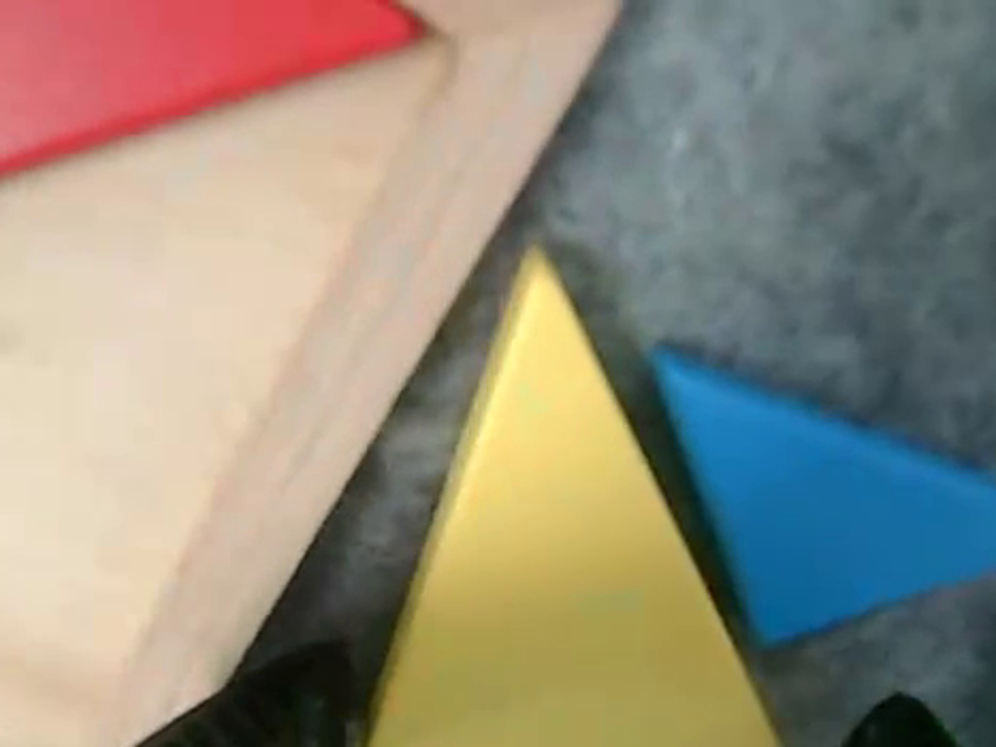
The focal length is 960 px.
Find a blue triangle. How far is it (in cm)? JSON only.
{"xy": [839, 521], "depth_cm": 9.8}
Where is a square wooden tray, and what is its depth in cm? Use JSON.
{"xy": [28, 432], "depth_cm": 10.2}
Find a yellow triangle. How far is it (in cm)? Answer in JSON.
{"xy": [568, 720], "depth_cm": 11.1}
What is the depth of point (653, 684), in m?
0.109
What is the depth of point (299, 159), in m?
0.090
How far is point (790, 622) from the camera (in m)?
0.103
